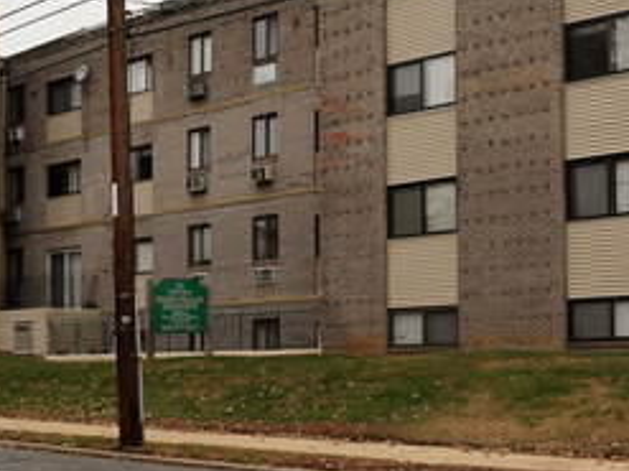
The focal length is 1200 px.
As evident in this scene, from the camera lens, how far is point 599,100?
24.6 m

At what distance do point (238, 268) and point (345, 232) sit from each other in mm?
5600

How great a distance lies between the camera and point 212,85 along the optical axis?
35.0 m

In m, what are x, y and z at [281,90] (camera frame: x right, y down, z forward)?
(-0.92, -4.03, 33.06)

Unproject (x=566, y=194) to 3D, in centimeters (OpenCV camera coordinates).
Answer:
(527, -86, 2500)

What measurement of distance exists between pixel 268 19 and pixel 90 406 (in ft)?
45.1

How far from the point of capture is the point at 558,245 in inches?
981

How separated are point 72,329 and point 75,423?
15.7m

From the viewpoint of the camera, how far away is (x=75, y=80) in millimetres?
39874

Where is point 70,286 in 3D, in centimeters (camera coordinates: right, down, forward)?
(-811, 167, 3991)

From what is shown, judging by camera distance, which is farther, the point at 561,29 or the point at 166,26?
the point at 166,26

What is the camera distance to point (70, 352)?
3716 cm

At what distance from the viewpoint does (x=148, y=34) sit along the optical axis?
36932 millimetres

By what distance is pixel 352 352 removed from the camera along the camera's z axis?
2868 centimetres

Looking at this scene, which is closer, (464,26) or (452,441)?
(452,441)

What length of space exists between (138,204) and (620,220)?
17.6 m

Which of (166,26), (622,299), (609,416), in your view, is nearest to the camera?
(609,416)

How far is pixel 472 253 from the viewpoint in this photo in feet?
86.7

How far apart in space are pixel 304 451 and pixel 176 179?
2024cm

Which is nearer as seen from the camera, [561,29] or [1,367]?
[561,29]

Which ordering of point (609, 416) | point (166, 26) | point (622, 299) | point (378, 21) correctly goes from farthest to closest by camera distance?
point (166, 26)
point (378, 21)
point (622, 299)
point (609, 416)

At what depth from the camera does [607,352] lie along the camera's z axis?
23.5 meters

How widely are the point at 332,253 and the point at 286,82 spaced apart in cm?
595
